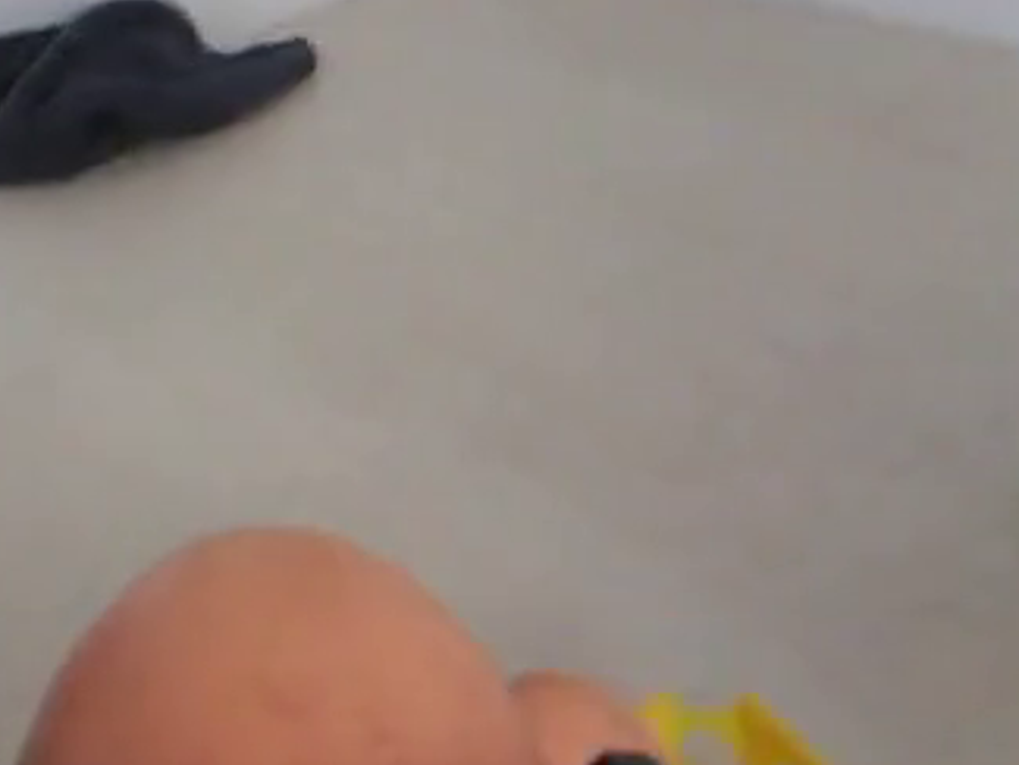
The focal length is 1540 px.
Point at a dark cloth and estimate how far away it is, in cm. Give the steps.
Pixel: (51, 101)
Opposite edges: (91, 7), (130, 149)
Apparent span = sqrt((130 - 91)**2 + (149 - 7)**2) = 147 px
True span ~ 7.8 cm
Distance from the camera = focal length * true span / apparent span = 1540 * 7.8 / 147 = 81.7 cm
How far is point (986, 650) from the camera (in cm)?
37.1
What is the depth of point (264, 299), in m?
0.614
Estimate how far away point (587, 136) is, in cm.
68.8
